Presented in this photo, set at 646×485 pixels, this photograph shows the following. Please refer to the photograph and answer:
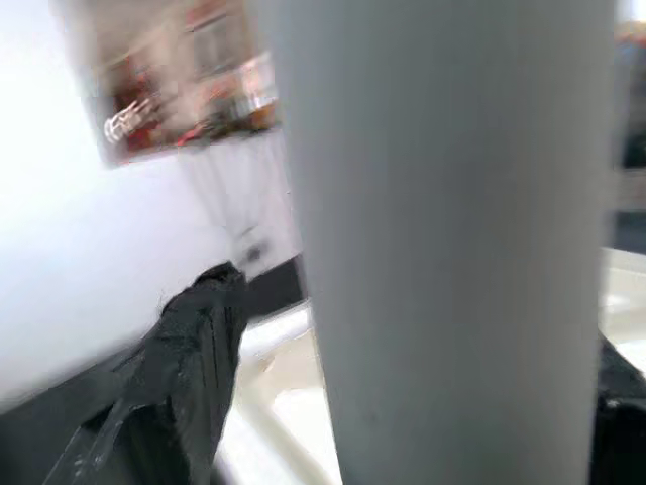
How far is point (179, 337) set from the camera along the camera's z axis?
0.07 m

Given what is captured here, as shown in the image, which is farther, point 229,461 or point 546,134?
point 229,461

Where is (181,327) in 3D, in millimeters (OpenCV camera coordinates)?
(-25, 16, 73)

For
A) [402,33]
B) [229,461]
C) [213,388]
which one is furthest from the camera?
[229,461]

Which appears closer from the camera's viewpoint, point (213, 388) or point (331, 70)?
point (331, 70)

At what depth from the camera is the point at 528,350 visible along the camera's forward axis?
45 mm

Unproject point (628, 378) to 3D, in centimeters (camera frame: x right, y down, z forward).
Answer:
(4.7, 2.1, 6.3)

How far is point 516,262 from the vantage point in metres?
0.04

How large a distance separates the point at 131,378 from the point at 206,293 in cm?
2.6

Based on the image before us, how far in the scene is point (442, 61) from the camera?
32mm

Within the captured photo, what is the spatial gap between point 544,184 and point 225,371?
6.2 centimetres

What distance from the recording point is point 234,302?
0.09 meters

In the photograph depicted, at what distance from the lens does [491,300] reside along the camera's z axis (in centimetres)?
4.2

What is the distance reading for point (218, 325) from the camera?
0.08 meters

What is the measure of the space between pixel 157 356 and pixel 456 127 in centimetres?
5.8

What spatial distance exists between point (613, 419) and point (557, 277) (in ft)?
0.11

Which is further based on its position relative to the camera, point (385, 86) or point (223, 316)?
point (223, 316)

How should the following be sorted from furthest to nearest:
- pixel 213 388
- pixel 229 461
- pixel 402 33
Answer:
pixel 229 461, pixel 213 388, pixel 402 33

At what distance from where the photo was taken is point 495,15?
0.103 feet

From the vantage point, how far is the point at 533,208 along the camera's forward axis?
0.04 meters

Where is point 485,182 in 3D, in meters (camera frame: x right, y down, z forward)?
(0.014, -0.005, 0.036)
